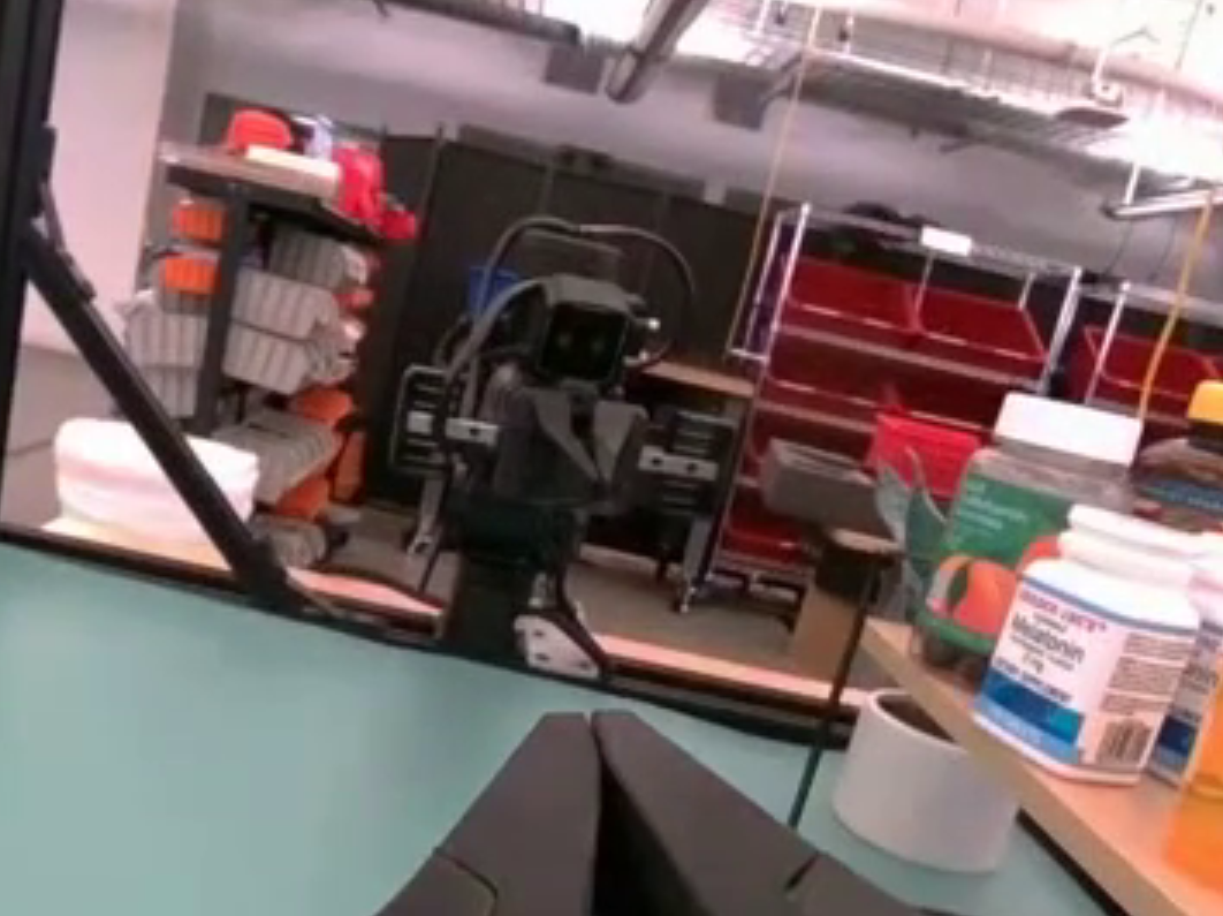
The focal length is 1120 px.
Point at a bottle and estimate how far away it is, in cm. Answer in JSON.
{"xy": [1103, 623], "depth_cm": 34.8}
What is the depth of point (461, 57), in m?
4.901
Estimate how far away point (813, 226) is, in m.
4.498
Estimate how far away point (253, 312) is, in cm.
277.3
